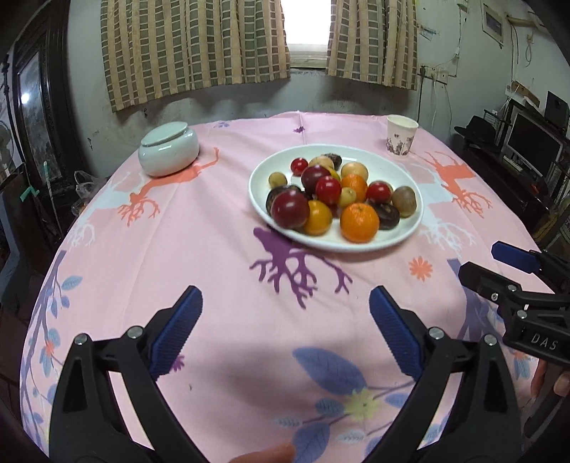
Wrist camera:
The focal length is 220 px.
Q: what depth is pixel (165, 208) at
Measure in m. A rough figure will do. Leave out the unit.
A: 0.31
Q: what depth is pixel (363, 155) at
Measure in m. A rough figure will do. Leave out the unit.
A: 0.37
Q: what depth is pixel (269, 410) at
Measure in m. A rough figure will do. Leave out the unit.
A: 0.13
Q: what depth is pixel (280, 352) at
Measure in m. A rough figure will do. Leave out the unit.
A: 0.17
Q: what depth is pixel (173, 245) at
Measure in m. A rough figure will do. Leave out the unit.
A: 0.26
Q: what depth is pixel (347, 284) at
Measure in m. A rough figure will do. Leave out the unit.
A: 0.21
